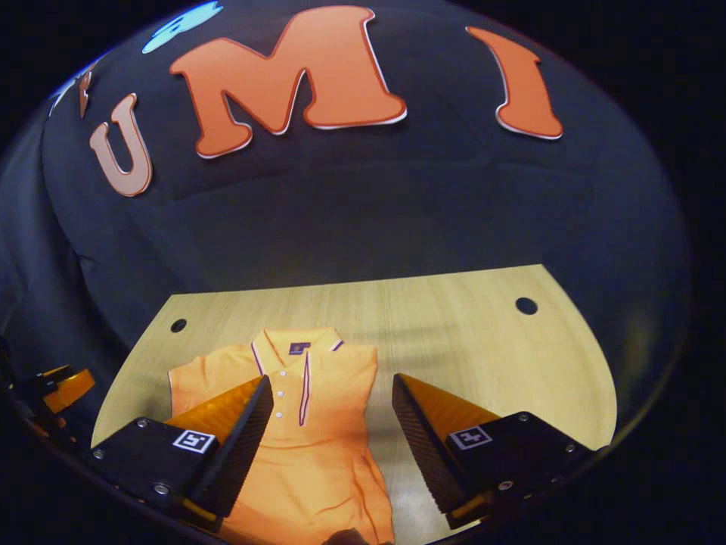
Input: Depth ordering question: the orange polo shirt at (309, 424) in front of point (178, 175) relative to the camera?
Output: yes
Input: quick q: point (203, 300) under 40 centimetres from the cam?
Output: no
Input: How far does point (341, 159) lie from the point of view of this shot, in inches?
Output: 14.6 inches from the camera.
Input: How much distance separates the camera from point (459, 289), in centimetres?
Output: 49.5 centimetres.
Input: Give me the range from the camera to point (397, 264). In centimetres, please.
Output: I'd estimate 53.3 centimetres.
